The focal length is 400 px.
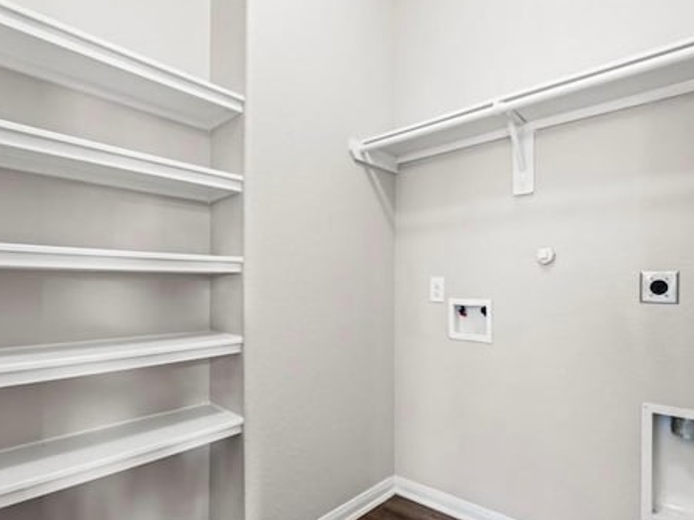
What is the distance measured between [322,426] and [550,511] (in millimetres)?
1046

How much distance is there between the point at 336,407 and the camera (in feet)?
6.15

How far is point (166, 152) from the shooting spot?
1.70 m

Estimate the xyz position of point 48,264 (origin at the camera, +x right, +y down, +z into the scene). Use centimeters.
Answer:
(-82, 2, 120)

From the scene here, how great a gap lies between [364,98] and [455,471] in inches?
76.5

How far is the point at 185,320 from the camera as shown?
1717 mm

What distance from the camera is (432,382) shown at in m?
2.03

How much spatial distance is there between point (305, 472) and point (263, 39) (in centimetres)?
182

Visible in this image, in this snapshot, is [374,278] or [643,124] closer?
[643,124]

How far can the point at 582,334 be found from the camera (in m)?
1.51

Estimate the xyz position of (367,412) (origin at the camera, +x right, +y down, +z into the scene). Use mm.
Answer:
(113, 794, 2028)

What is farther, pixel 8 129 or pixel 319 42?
pixel 319 42

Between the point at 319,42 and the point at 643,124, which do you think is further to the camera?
the point at 319,42

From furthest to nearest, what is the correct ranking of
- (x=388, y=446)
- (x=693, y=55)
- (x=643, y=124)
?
1. (x=388, y=446)
2. (x=643, y=124)
3. (x=693, y=55)

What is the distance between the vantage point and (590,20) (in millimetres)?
1578

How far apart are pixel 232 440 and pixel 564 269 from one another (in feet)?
5.00

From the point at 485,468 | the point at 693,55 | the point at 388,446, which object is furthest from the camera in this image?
the point at 388,446

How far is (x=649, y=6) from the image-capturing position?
1432 mm

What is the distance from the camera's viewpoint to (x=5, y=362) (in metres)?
1.14

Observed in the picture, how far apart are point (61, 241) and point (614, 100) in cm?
204

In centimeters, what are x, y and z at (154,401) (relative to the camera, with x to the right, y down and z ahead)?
(-75, 56, 162)

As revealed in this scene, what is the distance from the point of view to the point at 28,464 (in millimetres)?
1218

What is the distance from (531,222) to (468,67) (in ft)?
2.79
